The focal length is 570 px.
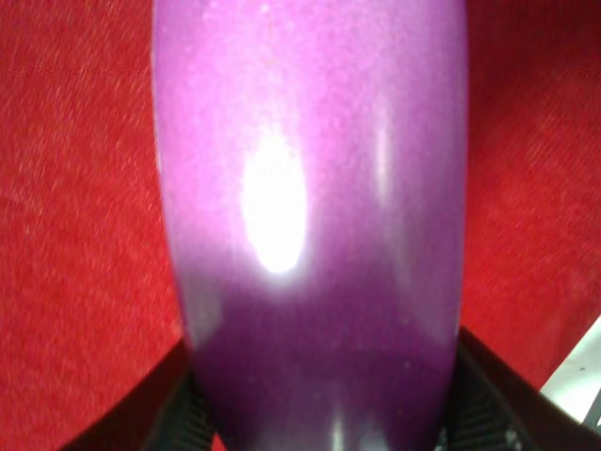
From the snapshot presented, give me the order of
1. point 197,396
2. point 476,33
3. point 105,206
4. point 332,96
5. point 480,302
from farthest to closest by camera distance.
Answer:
point 480,302, point 105,206, point 476,33, point 197,396, point 332,96

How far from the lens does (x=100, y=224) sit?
270 millimetres

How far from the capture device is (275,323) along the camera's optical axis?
0.253 ft

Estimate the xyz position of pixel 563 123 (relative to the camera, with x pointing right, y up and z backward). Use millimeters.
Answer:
(117, 44, -255)

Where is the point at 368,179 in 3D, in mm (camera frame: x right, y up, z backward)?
(9, 5, -73)

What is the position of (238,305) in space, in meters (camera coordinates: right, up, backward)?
(-0.008, -0.011, -0.078)

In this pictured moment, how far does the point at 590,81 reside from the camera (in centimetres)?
24.8

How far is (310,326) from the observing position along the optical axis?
0.252 feet

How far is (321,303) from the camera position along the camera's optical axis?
0.076 metres

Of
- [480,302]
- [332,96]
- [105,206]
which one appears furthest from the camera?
[480,302]

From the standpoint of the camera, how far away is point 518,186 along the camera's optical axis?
0.267 meters

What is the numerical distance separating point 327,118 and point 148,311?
0.239 meters

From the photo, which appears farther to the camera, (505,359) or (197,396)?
(505,359)

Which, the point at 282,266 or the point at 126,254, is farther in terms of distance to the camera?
the point at 126,254

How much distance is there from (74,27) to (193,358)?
0.633ft

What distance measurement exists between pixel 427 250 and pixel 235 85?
0.034 metres

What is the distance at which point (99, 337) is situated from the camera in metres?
0.296

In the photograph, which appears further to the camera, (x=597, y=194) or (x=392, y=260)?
(x=597, y=194)

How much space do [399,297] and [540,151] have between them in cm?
20.9

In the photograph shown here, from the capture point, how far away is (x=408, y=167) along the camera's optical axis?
0.244ft

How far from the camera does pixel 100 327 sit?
293mm

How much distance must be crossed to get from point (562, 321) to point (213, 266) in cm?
26.9

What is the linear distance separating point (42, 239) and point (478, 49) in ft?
0.705
